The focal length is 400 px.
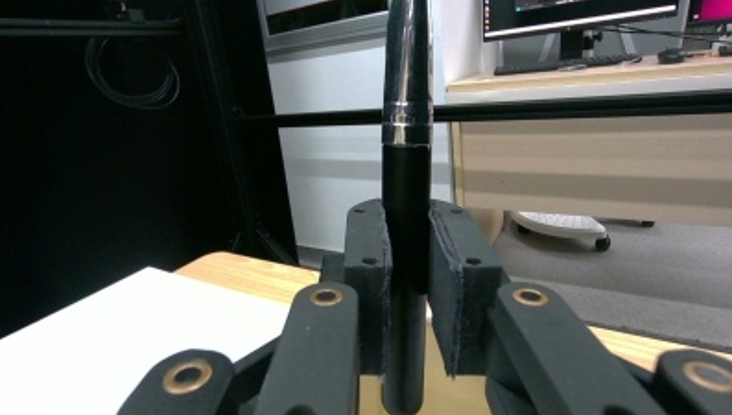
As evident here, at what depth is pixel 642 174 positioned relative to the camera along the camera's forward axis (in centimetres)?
108.7

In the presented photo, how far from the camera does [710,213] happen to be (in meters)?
1.039

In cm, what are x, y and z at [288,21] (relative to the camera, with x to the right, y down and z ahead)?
(-26.8, -64.7, 139.4)

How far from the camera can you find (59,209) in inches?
41.97

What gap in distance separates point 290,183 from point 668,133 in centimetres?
130.5

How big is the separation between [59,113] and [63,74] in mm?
103

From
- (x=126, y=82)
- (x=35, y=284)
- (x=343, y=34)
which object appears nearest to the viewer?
(x=35, y=284)

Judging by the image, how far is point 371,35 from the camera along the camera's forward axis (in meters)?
1.270

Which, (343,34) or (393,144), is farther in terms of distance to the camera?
(343,34)

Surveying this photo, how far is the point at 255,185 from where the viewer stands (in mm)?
1493

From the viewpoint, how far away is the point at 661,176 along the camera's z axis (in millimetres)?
1066

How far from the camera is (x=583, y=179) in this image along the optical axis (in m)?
1.171

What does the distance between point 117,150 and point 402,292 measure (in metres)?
1.315

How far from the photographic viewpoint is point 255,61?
1.368 metres

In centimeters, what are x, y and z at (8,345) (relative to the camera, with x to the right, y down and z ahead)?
(-33.9, 13.1, 38.1)

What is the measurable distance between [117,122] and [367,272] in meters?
1.339

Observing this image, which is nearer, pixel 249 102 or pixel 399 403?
pixel 399 403

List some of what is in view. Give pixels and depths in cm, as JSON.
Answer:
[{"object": "black pen", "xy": [406, 220], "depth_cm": 10.0}]
